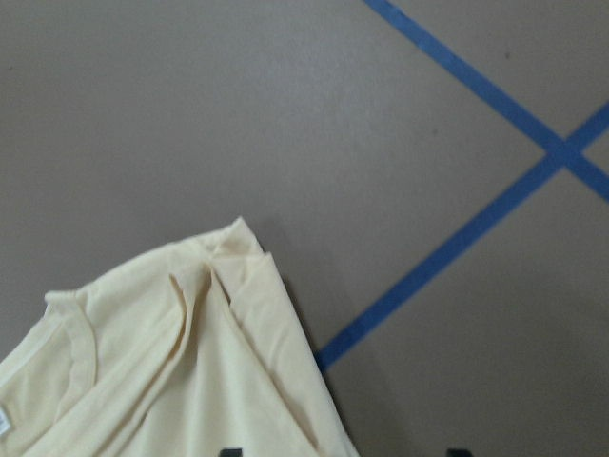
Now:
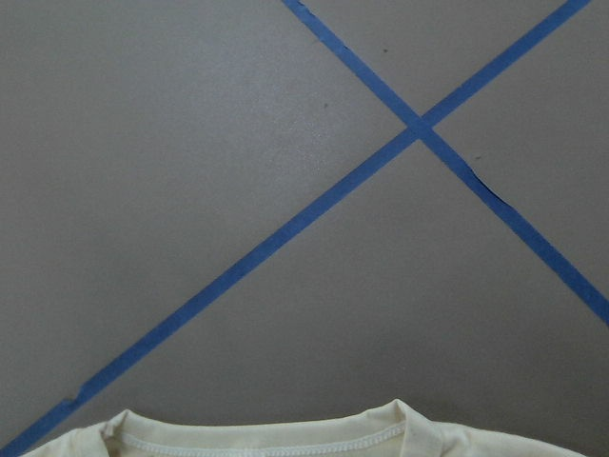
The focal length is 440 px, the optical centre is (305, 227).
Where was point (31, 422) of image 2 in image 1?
out of view
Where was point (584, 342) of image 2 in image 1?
out of view
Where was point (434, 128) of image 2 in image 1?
[584, 151]
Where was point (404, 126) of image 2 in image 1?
[543, 152]
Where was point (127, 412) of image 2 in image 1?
out of view
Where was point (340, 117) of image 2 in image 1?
[455, 146]
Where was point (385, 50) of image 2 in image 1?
[507, 54]
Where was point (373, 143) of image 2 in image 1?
[503, 177]
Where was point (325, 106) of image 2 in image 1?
[435, 133]
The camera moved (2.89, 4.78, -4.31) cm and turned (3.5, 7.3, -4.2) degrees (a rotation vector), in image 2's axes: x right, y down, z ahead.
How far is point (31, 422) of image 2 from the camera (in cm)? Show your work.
Same point in image 1: out of view, so can't triangulate
Depth ≈ 25.7 cm
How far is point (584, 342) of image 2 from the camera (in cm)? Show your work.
Same point in image 1: out of view, so can't triangulate
Depth ≈ 22.9 cm
